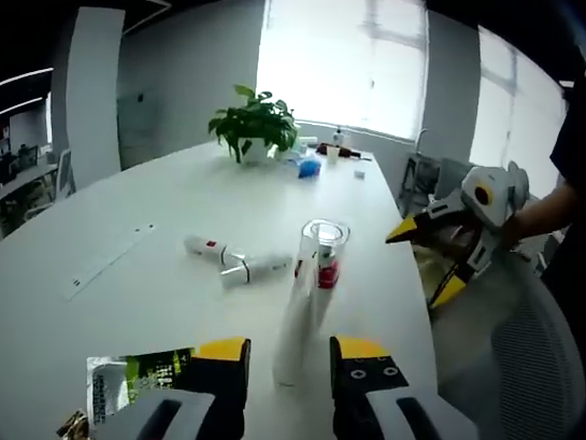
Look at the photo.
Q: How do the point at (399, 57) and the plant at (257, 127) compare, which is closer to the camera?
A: The plant at (257, 127)
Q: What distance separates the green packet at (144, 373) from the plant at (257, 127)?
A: 3 feet
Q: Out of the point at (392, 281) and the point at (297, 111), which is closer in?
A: The point at (392, 281)
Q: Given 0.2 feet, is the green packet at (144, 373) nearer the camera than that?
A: No
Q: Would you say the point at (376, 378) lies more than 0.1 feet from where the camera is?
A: Yes
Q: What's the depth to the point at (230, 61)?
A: 7 feet
